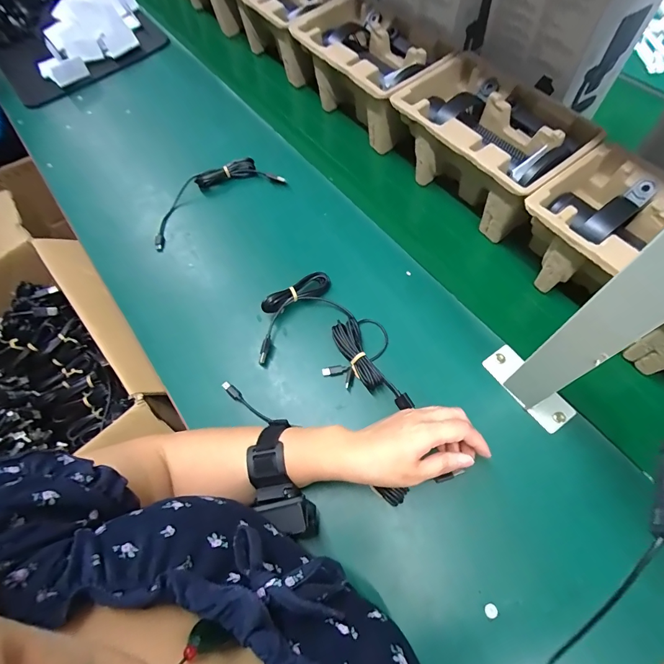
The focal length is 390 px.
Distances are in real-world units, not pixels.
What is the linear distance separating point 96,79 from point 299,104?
42.1 centimetres

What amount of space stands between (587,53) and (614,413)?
0.447 m

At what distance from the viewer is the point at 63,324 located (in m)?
0.599

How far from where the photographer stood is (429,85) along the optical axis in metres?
0.508

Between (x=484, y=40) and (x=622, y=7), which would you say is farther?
(x=484, y=40)

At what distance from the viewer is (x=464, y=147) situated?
44.4 centimetres

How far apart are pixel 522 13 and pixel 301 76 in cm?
34.8

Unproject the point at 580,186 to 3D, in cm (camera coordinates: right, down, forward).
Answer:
(29.6, -17.3, 46.0)

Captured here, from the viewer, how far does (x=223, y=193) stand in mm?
592

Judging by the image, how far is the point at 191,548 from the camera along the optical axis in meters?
0.240

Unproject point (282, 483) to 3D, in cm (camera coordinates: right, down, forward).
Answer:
(-4.6, 14.1, 35.9)

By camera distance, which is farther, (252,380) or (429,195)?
(429,195)

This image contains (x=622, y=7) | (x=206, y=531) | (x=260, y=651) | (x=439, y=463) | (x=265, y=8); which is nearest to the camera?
(x=260, y=651)

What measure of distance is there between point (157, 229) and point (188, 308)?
0.398 feet

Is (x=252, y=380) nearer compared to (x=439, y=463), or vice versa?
(x=439, y=463)

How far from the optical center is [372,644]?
23.3cm

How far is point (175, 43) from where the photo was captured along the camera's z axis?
0.740 m

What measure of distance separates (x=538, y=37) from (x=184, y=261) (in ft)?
1.790

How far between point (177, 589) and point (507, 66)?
696 millimetres

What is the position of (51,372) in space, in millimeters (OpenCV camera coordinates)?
(-430, 61, 591)

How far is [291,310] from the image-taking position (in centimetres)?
49.8

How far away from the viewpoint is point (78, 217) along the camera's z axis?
1.982 ft

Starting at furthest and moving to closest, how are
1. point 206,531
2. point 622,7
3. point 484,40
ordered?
point 484,40 > point 622,7 > point 206,531
